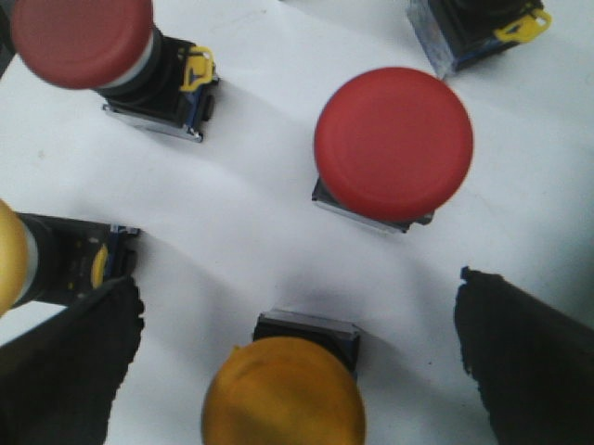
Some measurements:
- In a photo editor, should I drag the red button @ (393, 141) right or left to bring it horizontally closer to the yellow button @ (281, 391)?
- left
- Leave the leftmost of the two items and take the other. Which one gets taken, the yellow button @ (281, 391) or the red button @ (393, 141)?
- the red button
